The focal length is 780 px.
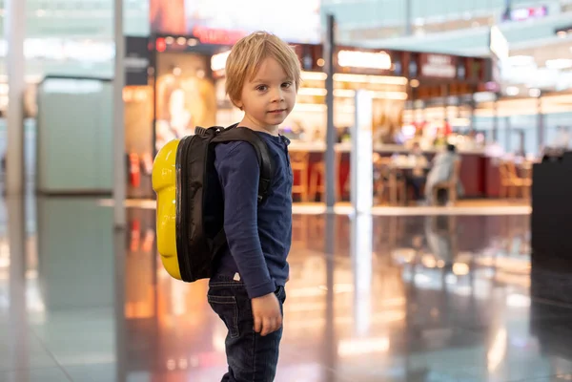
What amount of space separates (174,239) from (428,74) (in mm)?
16363

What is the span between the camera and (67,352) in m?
3.03

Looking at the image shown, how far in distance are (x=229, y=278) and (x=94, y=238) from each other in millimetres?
6250

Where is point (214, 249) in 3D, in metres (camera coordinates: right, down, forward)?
(-0.15, 0.12, 1.61)

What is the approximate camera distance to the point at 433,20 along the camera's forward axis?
31.2m

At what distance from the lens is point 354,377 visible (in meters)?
2.69

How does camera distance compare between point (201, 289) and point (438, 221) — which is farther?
point (438, 221)

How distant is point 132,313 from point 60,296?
2.40 feet

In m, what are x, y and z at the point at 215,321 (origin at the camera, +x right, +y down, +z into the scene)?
(-0.33, 0.61, 3.63)

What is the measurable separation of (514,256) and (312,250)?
168 cm

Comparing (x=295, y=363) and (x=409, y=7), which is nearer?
(x=295, y=363)

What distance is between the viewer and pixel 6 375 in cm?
268

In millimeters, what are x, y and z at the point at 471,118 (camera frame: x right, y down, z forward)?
(4485, -1741, 18797)

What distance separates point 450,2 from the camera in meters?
31.8

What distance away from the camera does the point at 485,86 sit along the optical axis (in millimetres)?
18781

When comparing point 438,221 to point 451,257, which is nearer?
point 451,257

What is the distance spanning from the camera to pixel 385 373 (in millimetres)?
2748

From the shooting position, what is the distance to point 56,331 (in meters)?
3.42

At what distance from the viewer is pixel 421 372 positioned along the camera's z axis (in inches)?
109

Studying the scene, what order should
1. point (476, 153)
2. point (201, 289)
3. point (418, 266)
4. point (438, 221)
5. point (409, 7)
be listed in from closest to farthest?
point (201, 289) < point (418, 266) < point (438, 221) < point (476, 153) < point (409, 7)

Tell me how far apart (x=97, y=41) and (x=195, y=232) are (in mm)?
19201

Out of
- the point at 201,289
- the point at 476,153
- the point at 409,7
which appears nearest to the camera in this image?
the point at 201,289

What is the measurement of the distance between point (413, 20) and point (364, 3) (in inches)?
119
